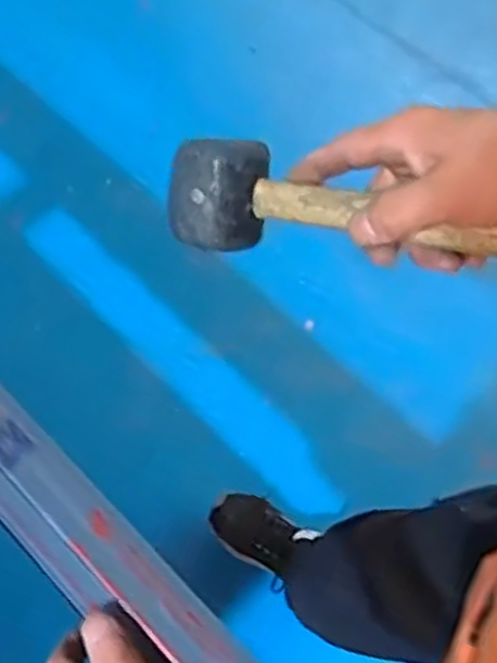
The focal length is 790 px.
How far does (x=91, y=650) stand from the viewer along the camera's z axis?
430 millimetres

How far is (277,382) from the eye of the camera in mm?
1415

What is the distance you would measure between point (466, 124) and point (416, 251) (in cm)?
7.4

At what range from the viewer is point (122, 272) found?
145.9cm

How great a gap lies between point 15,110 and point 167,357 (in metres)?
0.645

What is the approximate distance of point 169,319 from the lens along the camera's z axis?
1423mm

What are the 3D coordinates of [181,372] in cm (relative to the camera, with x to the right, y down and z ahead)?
(-12.1, 7.5, 141.0)

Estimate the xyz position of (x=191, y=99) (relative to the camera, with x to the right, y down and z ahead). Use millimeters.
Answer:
(-123, -494, 1675)

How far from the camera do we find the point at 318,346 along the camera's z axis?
4.679ft

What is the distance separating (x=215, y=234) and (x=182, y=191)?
0.033 m

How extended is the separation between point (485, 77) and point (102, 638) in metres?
1.610

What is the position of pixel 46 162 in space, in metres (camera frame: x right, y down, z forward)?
(-0.416, -0.346, 1.591)

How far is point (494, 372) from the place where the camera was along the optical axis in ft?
4.602

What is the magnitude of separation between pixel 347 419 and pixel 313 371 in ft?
0.342

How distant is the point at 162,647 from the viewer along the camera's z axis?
40.9 cm

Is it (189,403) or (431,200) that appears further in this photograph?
(189,403)

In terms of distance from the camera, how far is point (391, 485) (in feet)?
4.559

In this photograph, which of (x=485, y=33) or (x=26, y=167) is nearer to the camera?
(x=26, y=167)

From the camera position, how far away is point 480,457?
140.4 cm

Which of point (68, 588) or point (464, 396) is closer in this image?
point (68, 588)

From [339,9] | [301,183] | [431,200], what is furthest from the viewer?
[339,9]

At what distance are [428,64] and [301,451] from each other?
36.25 inches

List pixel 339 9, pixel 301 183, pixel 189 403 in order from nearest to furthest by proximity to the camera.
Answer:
pixel 301 183, pixel 189 403, pixel 339 9
